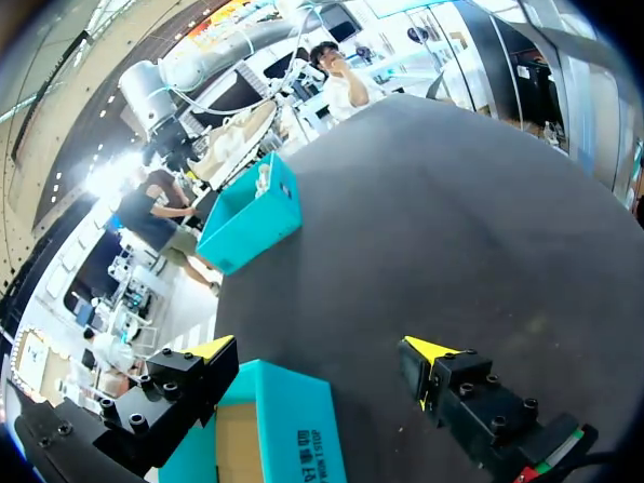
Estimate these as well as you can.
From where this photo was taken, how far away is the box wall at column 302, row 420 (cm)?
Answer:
Somewhere near 20.2 cm.
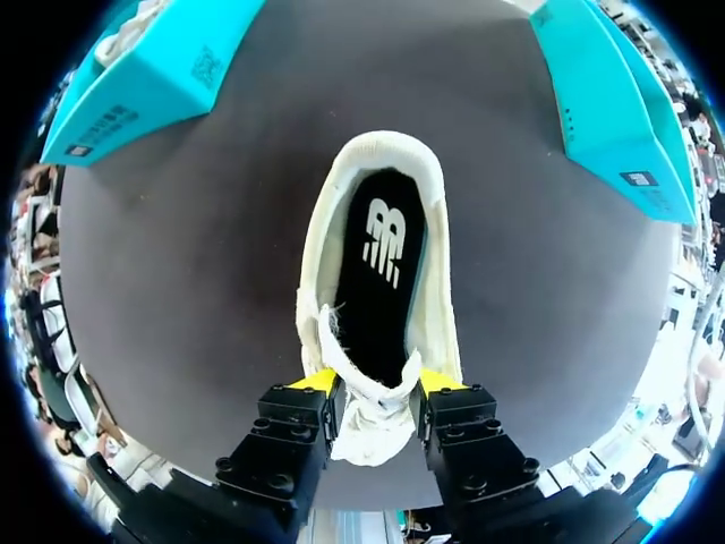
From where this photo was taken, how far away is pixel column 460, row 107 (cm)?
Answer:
Somewhere near 18.2 cm.
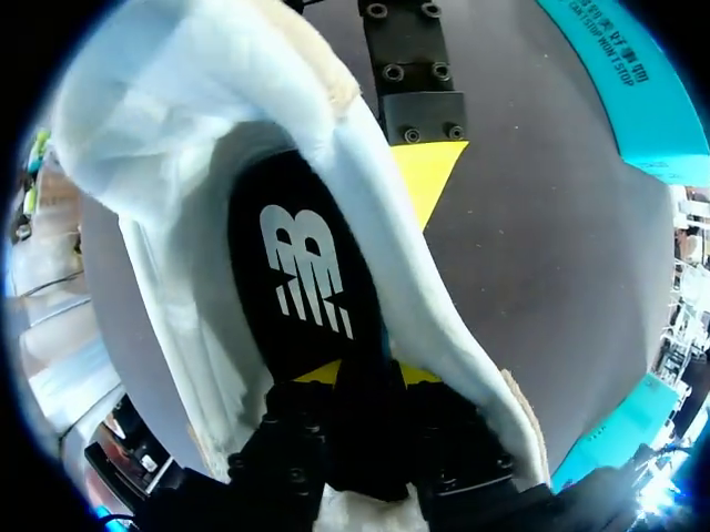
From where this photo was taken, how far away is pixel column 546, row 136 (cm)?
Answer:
Somewhere near 11.3 cm.
